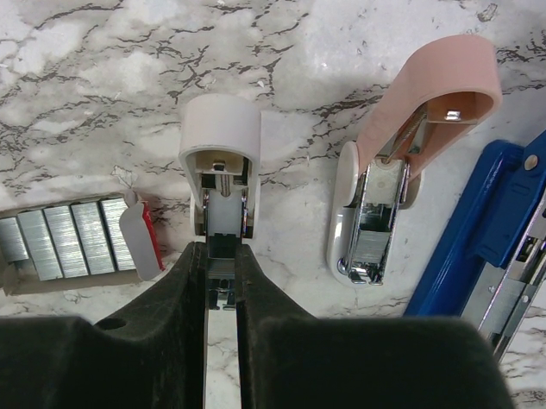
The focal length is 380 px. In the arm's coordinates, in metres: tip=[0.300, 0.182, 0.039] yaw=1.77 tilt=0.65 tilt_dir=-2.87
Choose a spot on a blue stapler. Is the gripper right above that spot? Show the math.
Blue stapler: pixel (531, 184)
Spot straight below the gripper: (228, 232)
Error right in the image ≈ 0.116 m
Error up in the image ≈ 0.027 m
Image right, in the arm's axes = (cos(yaw), sin(yaw)) = (cos(1.77), sin(1.77)) = (-0.198, 0.980)
Image up, in the arm's axes = (-sin(yaw), cos(yaw)) = (-0.980, -0.198)
Move = error right × image right + error up × image up = 0.116 × (-0.198, 0.980) + 0.027 × (-0.980, -0.198) = (-0.049, 0.108) m
Target = tip + move = (0.300, 0.182) + (-0.049, 0.108) = (0.251, 0.290) m
Length of the move = √((-0.049)² + 0.108²) = 0.119 m
Lined up (within 0.02 m)? 0.119 ≥ 0.02, so no
